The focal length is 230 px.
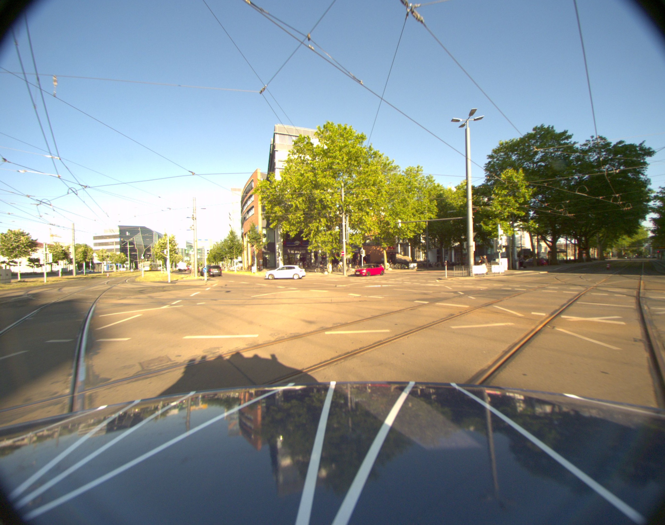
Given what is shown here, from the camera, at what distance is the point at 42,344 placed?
5.23 meters

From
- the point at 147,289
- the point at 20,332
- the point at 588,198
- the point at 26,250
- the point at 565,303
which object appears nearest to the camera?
the point at 20,332

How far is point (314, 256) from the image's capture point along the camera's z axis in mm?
62560

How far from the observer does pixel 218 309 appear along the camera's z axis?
8.65 m

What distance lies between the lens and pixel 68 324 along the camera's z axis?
704 cm

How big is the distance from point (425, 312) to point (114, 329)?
9.07 metres

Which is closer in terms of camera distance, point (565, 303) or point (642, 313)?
point (642, 313)

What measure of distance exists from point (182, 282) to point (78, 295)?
24.5 feet

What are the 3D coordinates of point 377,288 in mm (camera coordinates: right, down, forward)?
(2697, 1470, 14497)

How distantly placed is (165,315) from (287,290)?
6884 millimetres

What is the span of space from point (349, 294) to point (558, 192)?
3745cm

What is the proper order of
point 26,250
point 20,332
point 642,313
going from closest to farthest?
point 20,332
point 642,313
point 26,250

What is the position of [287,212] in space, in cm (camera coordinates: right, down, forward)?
(-621, -716, 3157)

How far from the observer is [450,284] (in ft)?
53.0

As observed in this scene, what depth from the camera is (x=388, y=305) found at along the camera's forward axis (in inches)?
355

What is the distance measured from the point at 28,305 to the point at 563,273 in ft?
135

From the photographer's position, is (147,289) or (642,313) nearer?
(642,313)

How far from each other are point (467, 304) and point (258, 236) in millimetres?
30706

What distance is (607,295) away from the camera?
10.4 meters

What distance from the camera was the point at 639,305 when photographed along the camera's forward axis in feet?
26.5

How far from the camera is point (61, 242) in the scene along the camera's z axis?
36.5 m

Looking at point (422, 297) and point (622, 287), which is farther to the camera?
point (622, 287)

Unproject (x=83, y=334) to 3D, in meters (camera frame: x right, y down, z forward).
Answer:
(-6.54, 1.81, 6.10)
